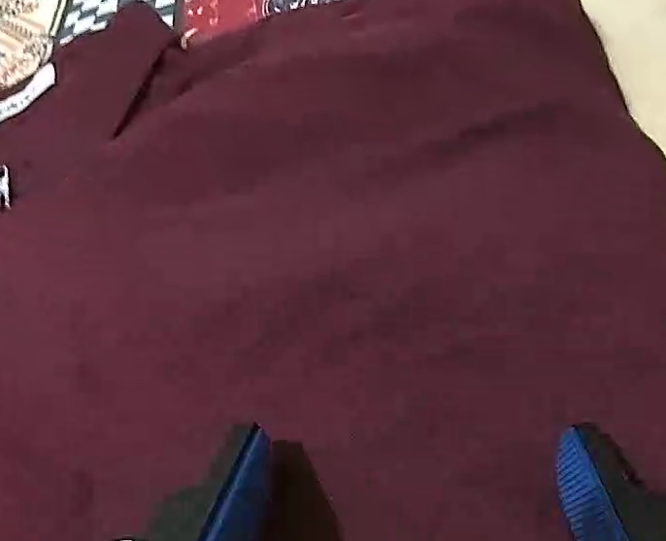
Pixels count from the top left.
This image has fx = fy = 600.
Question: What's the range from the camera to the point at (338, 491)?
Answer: It's 0.120m away.

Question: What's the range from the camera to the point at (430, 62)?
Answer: It's 0.165m away.

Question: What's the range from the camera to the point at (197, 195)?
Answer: It's 0.180m away.

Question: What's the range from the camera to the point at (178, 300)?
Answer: It's 0.159m away.

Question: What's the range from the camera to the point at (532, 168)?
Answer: It's 0.145m away.

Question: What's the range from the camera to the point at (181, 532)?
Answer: It's 0.082m away.

